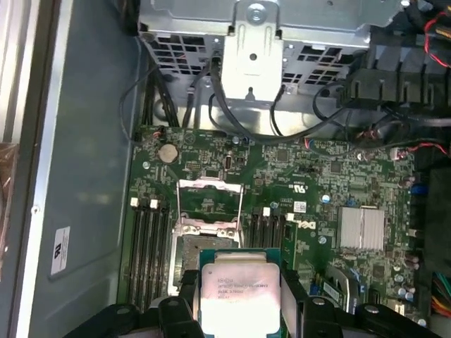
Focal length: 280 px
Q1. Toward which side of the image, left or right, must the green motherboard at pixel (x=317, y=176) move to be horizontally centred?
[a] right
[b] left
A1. [b]

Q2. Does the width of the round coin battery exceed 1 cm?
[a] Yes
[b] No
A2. [a]

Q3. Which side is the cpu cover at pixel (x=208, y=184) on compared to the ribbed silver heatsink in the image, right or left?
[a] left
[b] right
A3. [a]

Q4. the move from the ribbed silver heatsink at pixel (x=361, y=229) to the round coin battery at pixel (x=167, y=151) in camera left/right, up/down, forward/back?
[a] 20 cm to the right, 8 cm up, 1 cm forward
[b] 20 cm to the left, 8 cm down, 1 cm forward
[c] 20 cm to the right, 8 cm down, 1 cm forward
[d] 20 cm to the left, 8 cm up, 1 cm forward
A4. [d]

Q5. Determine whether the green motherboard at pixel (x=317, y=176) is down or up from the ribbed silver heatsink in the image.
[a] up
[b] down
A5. [a]

